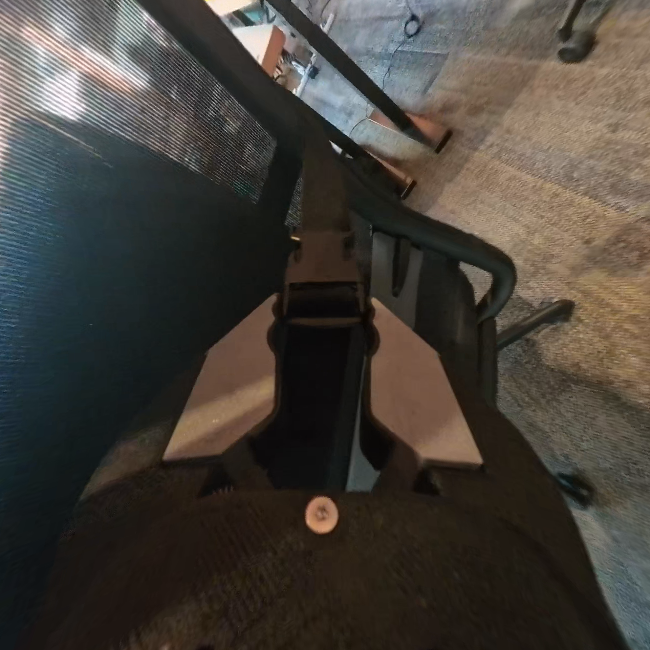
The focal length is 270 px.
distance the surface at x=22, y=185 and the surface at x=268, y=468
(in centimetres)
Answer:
Straight line: 16.6 centimetres.
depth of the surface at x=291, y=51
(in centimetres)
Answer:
Around 196.8 centimetres.
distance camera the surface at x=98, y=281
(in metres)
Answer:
About 0.135 metres from the camera.
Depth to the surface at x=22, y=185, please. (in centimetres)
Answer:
It's roughly 11.2 centimetres from the lens.
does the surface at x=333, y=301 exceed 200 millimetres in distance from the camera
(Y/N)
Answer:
N
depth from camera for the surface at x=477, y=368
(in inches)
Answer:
It's roughly 17.0 inches from the lens.
